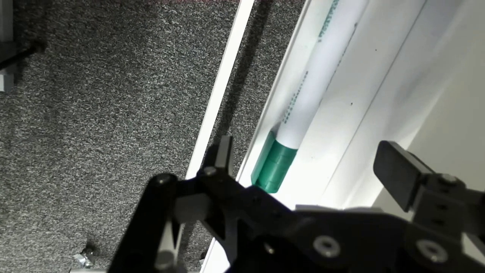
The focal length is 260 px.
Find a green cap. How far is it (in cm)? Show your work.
Location: (278, 163)
Edges: (264, 161), (286, 173)
Span in pixels = √((286 - 264)² + (173 - 161)²) = 25 px
Real span ≈ 1.6 cm
Distance = focal length · real span / span in pixels = 260 · 1.6 / 25 = 16.6 cm
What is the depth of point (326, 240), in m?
0.073
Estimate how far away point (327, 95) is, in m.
0.169
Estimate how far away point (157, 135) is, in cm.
84.5
